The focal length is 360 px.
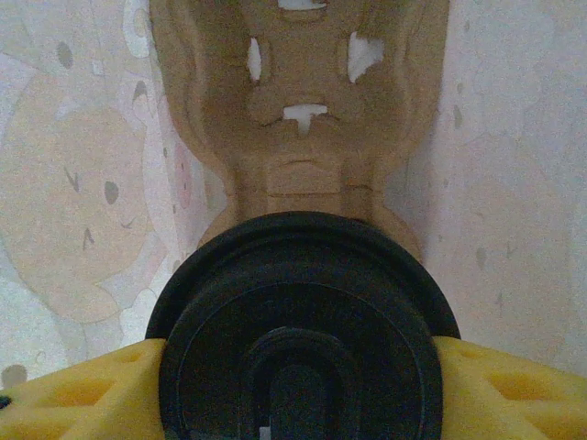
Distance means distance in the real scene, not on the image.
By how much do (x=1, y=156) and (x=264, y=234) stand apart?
0.06 meters

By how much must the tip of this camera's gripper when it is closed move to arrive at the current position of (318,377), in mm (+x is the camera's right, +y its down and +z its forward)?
(5, 1, -10)

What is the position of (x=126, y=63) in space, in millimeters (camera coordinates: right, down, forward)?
(-54, -50, 114)

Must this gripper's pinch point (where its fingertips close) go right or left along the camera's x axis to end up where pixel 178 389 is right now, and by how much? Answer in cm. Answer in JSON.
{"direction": "left", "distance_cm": 2.8}

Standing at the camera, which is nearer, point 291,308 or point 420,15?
point 291,308

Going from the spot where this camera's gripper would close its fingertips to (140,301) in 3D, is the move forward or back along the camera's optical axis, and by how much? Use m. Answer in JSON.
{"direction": "forward", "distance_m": 0.036}

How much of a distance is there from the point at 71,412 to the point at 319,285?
5.1cm

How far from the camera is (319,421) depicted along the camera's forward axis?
3.30 inches

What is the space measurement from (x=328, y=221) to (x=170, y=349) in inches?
1.95

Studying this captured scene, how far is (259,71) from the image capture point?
0.17m

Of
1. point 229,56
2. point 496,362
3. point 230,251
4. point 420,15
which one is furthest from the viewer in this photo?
point 229,56

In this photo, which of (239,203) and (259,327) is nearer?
(259,327)

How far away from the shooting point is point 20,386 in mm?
68

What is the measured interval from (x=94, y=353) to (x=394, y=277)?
0.09 metres

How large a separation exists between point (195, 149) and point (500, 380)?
12.9 cm

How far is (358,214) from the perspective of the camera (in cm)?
15.8

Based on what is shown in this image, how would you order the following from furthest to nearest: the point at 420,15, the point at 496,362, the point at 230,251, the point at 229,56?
1. the point at 229,56
2. the point at 420,15
3. the point at 230,251
4. the point at 496,362

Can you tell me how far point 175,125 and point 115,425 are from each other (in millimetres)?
109

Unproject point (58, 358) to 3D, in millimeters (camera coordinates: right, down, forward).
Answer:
(-61, 36, 91)

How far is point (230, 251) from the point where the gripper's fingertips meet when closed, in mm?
33

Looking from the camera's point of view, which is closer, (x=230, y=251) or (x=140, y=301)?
(x=230, y=251)

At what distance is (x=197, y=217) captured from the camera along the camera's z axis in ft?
0.57

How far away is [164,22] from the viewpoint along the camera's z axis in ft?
0.42

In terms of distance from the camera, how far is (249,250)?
0.09 meters

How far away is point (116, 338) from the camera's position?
115 mm

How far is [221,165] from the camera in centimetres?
15.1

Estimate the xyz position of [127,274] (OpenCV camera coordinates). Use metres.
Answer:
(-0.057, 0.018, 0.122)
